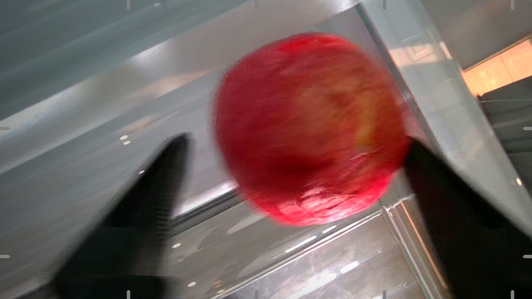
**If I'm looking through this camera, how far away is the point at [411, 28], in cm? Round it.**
12 centimetres.

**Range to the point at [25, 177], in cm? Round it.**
17 centimetres.

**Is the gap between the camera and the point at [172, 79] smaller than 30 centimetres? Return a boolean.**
True

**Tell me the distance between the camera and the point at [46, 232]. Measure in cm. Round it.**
17 centimetres.

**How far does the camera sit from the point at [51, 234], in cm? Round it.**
17 centimetres.

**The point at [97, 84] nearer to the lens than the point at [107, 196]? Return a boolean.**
True

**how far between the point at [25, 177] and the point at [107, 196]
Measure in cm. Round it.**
5 centimetres.

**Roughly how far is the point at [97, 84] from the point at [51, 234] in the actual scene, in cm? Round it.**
12 centimetres.

